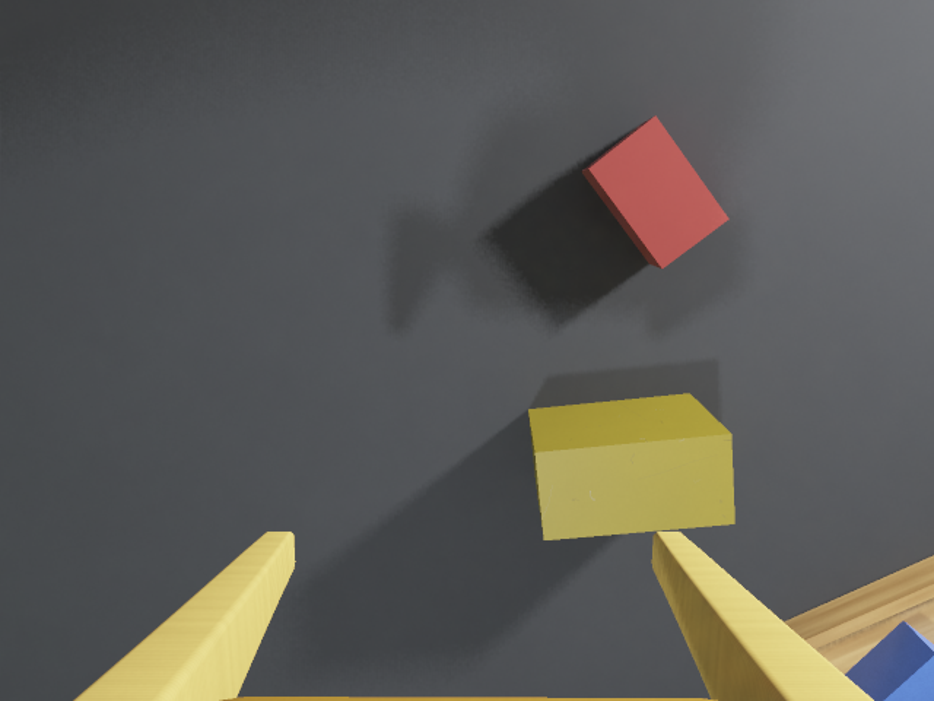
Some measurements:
Using the camera on the wrist, should the hand be nudged up or down to point right at the block at <655, 193>?
up
hmm, the block at <655, 193>... left of my hand or right?
right
teleop check: sideways distance from claw to the block at <631, 468> in m? Round it. Leave out the unit. Positive means right.
0.05
Estimate the straight-line distance from the gripper tips to point <124, 148>. Report lengths in m. Round it. Leave out the unit.
0.21
Operator question: how far should I jog the arm left/right and up/down to center on point <508, 278> in m? Round it. Leave out the unit. Count right and up as positive.
[0.01, 0.06]
remaining fingertip advance to the block at <631, 468> in m? Round it. Leave out the unit.
0.07
